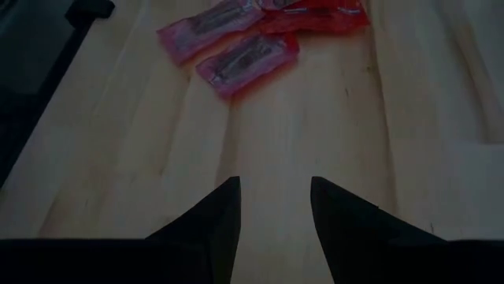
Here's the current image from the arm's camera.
Direction to move the gripper sideways, toward the shiny bright red candy packet at [333, 16]: right.
Which way the shiny bright red candy packet at [333, 16] moves to reach the small shiny red candy packet at [254, 56], left or right in the image: left.
The vertical direction in the image that takes the gripper away from the small shiny red candy packet at [254, 56] is down.
